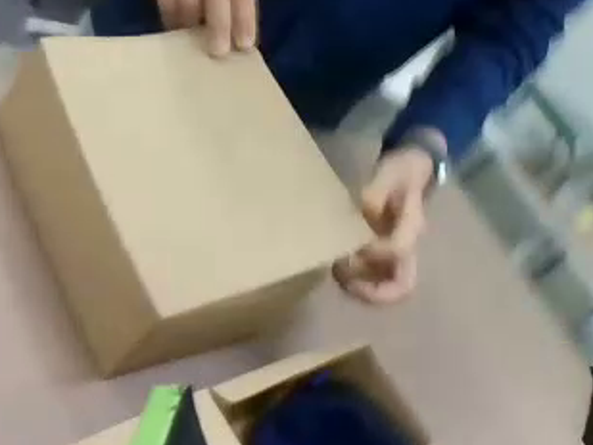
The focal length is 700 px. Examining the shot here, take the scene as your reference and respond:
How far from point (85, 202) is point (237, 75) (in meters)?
0.25

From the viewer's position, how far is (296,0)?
773 mm

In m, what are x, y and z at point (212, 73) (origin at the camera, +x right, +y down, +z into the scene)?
(-0.080, -0.136, 0.631)

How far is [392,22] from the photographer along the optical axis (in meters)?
0.79

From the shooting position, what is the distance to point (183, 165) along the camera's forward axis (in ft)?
1.75

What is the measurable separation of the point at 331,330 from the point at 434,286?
258 mm

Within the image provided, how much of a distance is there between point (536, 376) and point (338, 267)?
15.77 inches

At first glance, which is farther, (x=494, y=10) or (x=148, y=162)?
(x=494, y=10)

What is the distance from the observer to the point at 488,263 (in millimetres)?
1092

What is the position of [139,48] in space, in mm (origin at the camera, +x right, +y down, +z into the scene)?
(-137, -147, 576)

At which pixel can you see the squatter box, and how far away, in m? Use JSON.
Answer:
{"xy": [167, 192], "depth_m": 0.502}

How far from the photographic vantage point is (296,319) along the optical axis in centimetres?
65.5

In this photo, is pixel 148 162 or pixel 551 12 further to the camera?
pixel 551 12

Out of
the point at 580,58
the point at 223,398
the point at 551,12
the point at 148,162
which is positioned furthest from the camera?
the point at 580,58

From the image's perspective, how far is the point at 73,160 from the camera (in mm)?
466

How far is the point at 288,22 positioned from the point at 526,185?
1.34 meters

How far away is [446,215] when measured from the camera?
1.08 meters

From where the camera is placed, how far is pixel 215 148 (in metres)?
0.58
